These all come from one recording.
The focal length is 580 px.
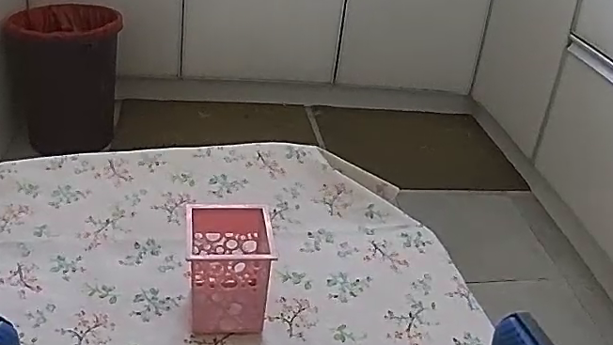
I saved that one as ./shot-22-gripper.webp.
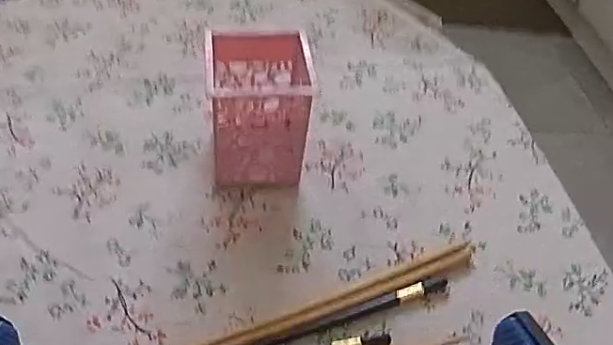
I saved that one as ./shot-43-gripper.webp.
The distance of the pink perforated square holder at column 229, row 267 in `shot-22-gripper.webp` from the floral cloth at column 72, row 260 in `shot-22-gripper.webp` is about 21.1 cm.
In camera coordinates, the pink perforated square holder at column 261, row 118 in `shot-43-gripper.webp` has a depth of 40.5 cm.
